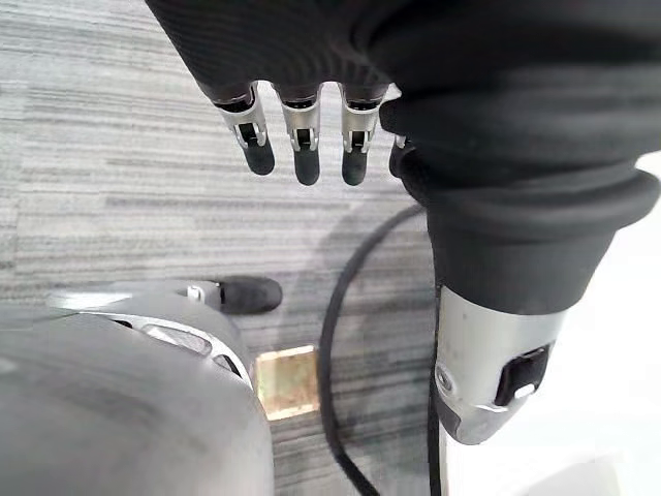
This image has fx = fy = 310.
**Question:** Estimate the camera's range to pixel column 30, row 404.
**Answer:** Pixel column 30, row 404 sits 0.100 metres from the camera.

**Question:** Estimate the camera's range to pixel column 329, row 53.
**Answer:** Pixel column 329, row 53 sits 0.076 metres from the camera.

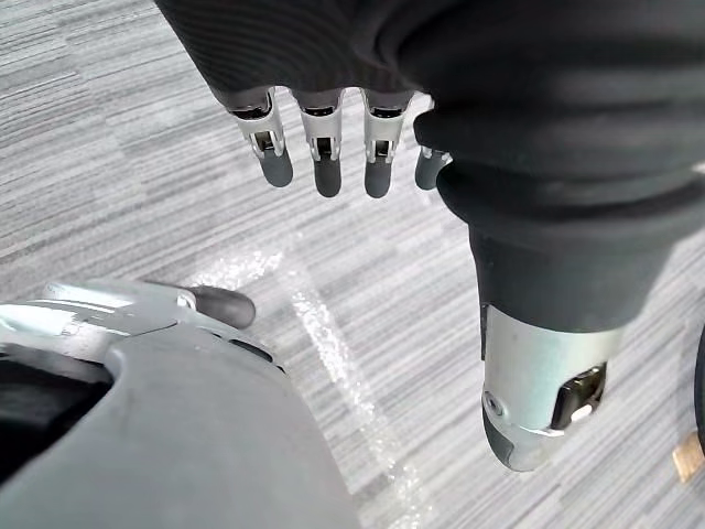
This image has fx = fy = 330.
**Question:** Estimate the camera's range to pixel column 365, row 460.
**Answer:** Pixel column 365, row 460 sits 0.611 metres from the camera.

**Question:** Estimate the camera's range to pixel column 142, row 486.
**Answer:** Pixel column 142, row 486 sits 0.106 metres from the camera.

